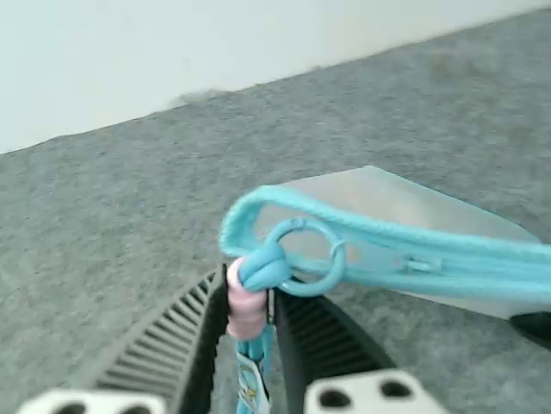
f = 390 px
Which is nearer to the camera, would you say: pixel [448, 132] or pixel [202, 342]? Answer in a sentence.
Of pixel [448, 132] and pixel [202, 342], the shallower in depth is pixel [202, 342].
What's the as-the-crow-flies distance from pixel [202, 342] to pixel [114, 28]? Report lengths in m. A rough figure will do. Answer in a sentence.
The direct distance between pixel [202, 342] and pixel [114, 28] works out to 0.35 meters.
Pixel [428, 22] farther than pixel [114, 28] by? Report lengths in m. A rough figure will do. Answer in a sentence.
Pixel [428, 22] sits deeper in the scene than pixel [114, 28], by 0.07 meters.
Which one is farther, camera-wise: pixel [301, 304] or pixel [540, 62]? Answer in a sentence.
Seen from the camera, of pixel [301, 304] and pixel [540, 62] the further one is pixel [540, 62].
Please tell me the depth of pixel [430, 305] as seen from the camera. Report lengths in m. A rough figure will do. Answer in a sentence.
The depth of pixel [430, 305] is 0.22 meters.
What's the distance between pixel [540, 62] and pixel [430, 305]? Report lengths in m. A rough figure will do. Answer in a sentence.
In the real scene, pixel [540, 62] and pixel [430, 305] are separated by 0.27 meters, point to point.
